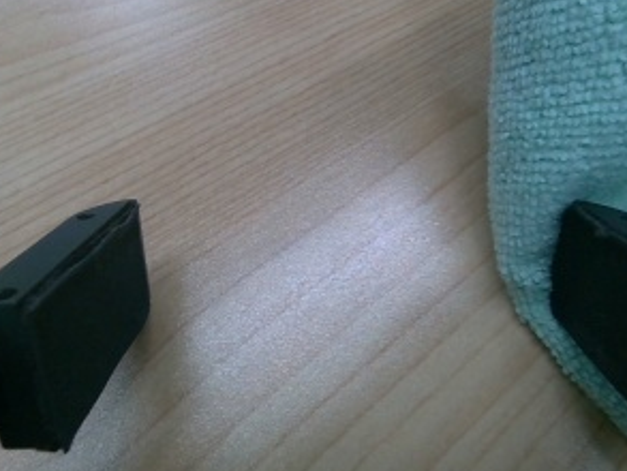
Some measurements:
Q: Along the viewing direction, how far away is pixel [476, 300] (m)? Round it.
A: about 0.10 m
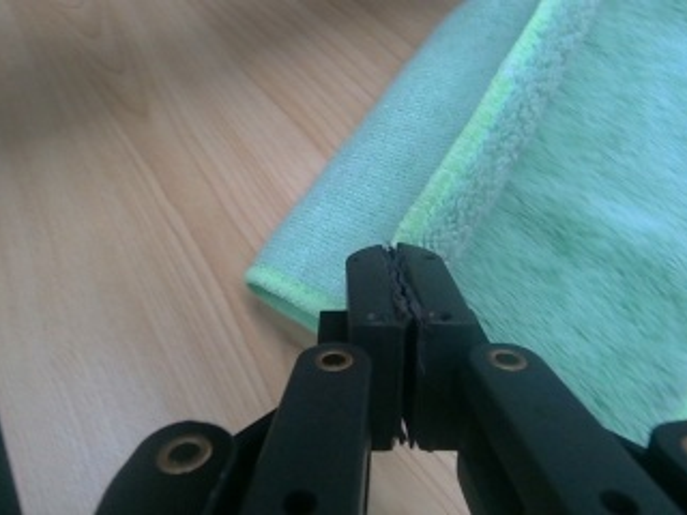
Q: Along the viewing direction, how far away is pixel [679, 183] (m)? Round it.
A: about 0.18 m
